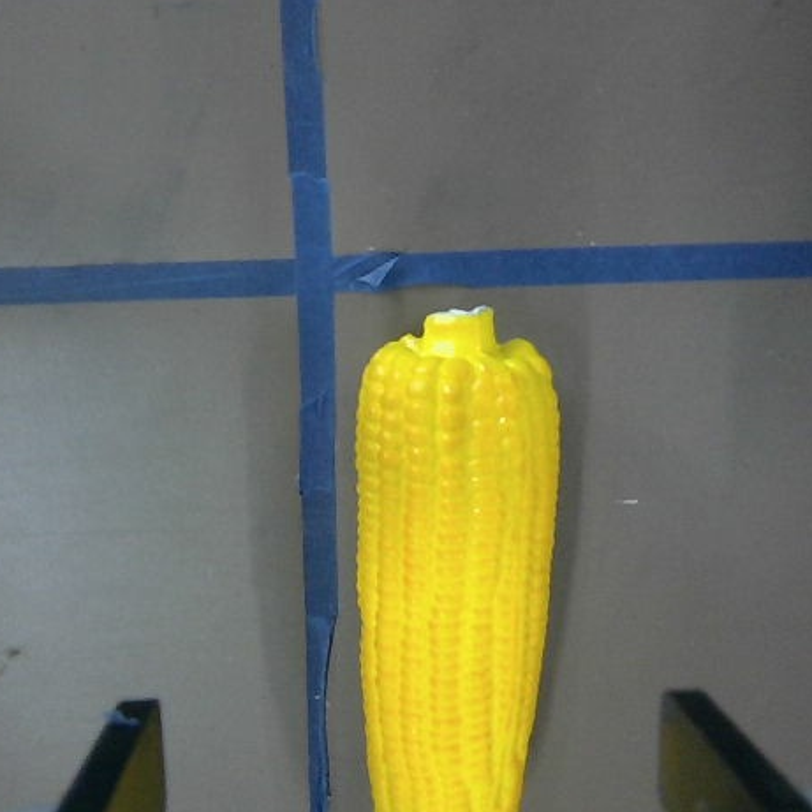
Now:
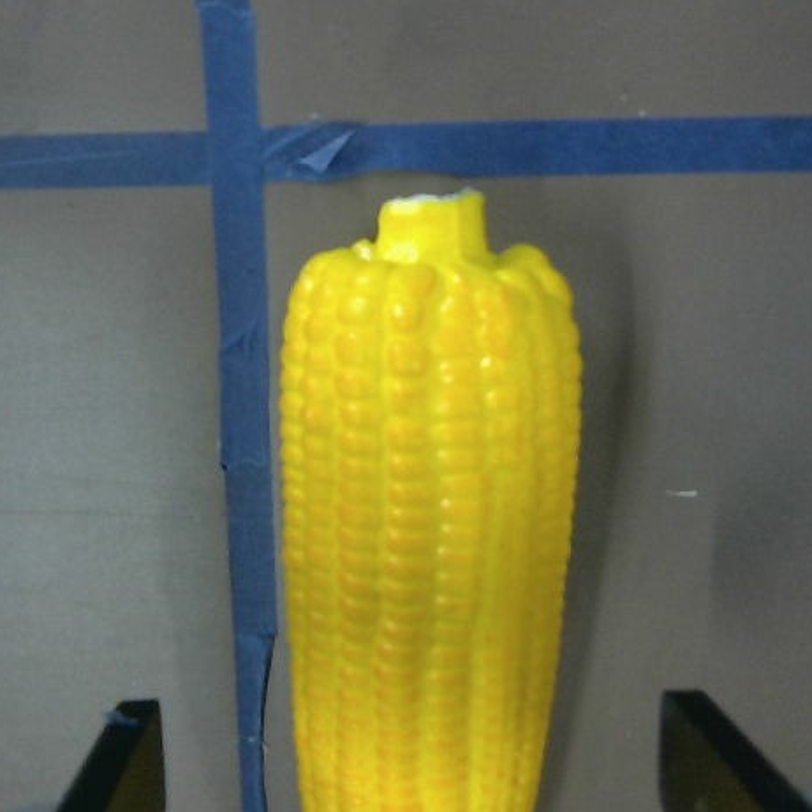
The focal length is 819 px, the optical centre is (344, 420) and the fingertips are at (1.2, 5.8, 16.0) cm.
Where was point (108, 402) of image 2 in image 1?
[217, 448]
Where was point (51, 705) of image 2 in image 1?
[162, 680]
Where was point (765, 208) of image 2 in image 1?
[675, 305]
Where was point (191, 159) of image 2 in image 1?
[283, 278]
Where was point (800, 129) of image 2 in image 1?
[698, 253]
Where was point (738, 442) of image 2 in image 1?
[665, 464]
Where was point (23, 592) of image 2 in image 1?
[145, 592]
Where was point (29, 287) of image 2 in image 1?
[162, 368]
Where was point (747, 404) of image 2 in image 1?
[670, 437]
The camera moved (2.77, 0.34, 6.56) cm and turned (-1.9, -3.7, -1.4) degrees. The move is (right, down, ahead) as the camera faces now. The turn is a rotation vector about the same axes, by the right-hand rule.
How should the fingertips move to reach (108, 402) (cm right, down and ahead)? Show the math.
Same point in image 1: (217, 448)
Lens distortion: small
With the camera's turn undone = (217, 448) rotated by (1.9, 3.7, 1.4) degrees = (270, 418)
Disparity in x = 270 - 108 = 162 px
Pixels from centre = 270 - 344 = -74 px
Depth = (focal length * move right - pixels from centre * move ahead) / disparity = (819 * 2.77 - (-74) * 6.56) / 162 = (2268.63 - (-485.44)) / 162 = 2754.07 / 162 = 17.0 cm
Right of the camera = (x - centre x) * depth / focal length = (108 - 344) * 17.0 / 819 = -4.9 cm
Down from the camera = (y - centre y) * depth / focal length = (402 - 420) * 17.0 / 819 = -0.4 cm
Offset = (right, down, depth) - fingertips = (-4.9, -0.4, 17.0) - (1.2, 5.8, 16.0) = (-6.1, -6.2, 1.0) cm
Between the fingers? no
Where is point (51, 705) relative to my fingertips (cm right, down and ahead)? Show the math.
Same point in image 1: (162, 680)
Lens distortion: small
With the camera's turn undone = (162, 680) rotated by (1.9, 3.7, 1.4) degrees = (212, 644)
Disparity in x = 212 - 51 = 161 px
Pixels from centre = 212 - 344 = -132 px
Depth = (focal length * move right - pixels from centre * move ahead) / disparity = (819 * 2.77 - (-132) * 6.56) / 161 = (2268.63 - (-865.92)) / 161 = 3134.55 / 161 = 19.5 cm
Right of the camera = (x - centre x) * depth / focal length = (51 - 344) * 19.5 / 819 = -7.0 cm
Down from the camera = (y - centre y) * depth / focal length = (705 - 420) * 19.5 / 819 = 6.8 cm
Offset = (right, down, depth) - fingertips = (-7.0, 6.8, 19.5) - (1.2, 5.8, 16.0) = (-8.2, 1.0, 3.5) cm
Between the fingers? no
